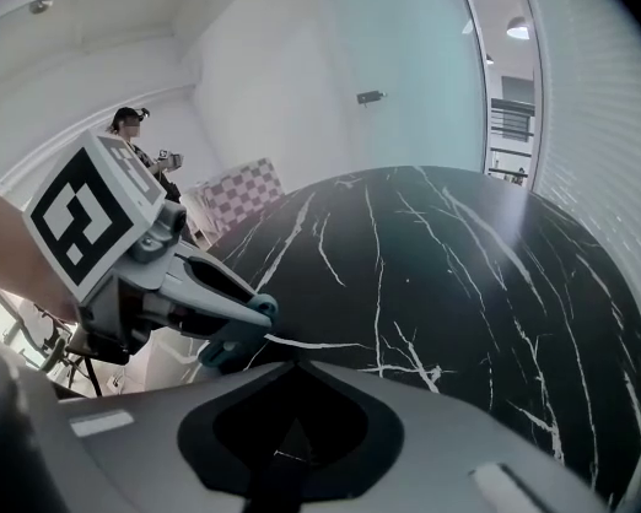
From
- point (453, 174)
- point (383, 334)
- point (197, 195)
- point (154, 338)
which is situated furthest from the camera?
point (197, 195)

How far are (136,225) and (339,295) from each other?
0.194 meters

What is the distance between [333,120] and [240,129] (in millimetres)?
1271

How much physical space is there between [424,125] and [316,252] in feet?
5.196

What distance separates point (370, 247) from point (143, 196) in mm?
258

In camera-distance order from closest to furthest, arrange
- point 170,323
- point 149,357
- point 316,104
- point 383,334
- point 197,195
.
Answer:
point 170,323 < point 383,334 < point 149,357 < point 197,195 < point 316,104

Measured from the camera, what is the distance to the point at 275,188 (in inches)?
64.64

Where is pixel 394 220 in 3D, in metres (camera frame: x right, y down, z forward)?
(0.127, -0.062, 0.307)

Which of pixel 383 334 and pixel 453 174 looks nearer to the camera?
pixel 383 334

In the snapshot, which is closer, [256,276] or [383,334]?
[383,334]

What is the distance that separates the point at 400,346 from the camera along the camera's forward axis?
14.5 cm

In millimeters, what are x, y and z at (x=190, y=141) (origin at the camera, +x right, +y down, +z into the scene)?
(-1855, -1751, 2125)

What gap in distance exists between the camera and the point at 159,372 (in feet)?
0.538

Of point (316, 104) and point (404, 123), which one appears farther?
point (316, 104)

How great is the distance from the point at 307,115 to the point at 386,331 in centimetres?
198.9

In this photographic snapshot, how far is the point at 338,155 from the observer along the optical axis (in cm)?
169.4

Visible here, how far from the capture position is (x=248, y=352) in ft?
0.570

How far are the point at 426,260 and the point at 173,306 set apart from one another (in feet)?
0.851

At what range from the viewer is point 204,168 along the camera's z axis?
2386 mm

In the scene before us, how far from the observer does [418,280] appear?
197 millimetres

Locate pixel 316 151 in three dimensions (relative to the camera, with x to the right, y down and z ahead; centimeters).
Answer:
(-2.8, -107.2, 176.7)

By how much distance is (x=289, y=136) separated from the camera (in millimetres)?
1781

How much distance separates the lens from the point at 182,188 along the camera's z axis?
2.195 m
